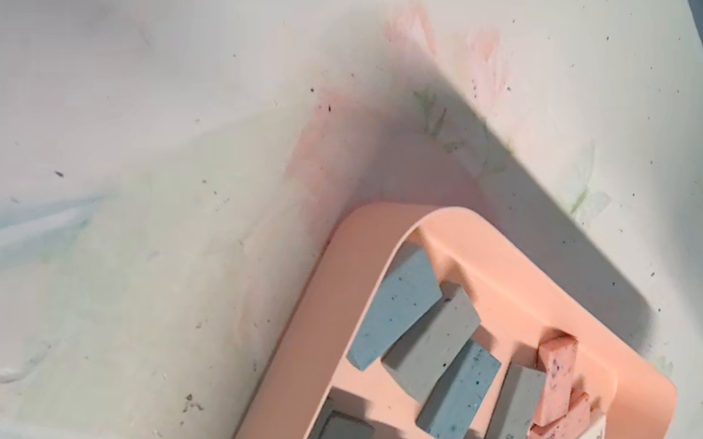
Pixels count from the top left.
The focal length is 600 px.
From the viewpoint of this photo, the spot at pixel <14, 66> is 16.7 cm away.
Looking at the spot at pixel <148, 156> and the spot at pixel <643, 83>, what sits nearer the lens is the spot at pixel <148, 156>.
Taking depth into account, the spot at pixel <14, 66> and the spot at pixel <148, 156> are 3.2 cm apart.
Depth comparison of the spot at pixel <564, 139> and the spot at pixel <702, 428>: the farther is the spot at pixel <702, 428>.
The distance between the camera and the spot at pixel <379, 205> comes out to 21.6 cm.
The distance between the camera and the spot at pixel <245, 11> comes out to 19.0 cm.
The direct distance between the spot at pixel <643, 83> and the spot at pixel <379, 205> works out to 18.1 cm.
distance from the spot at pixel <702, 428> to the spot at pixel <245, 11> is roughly 52.4 cm
